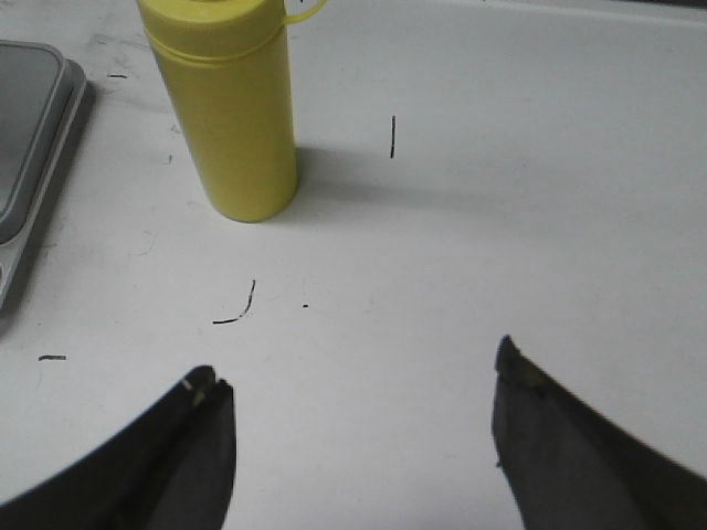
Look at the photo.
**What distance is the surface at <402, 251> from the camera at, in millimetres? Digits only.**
357

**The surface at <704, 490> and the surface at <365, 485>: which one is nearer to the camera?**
surface at <704, 490>

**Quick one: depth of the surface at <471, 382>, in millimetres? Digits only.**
322

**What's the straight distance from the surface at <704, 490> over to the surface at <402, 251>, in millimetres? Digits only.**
292

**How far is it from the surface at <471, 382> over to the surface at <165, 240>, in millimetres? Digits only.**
210

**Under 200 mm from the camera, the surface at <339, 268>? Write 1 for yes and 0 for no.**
0

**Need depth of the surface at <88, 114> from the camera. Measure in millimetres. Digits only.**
391

